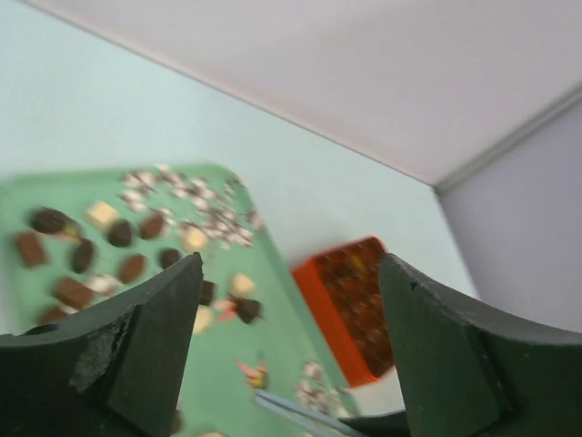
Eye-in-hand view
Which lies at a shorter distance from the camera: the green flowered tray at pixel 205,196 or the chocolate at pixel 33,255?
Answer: The chocolate.
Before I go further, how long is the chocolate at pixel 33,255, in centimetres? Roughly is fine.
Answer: 3 cm.
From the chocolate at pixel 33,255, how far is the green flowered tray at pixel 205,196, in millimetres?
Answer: 222 mm.
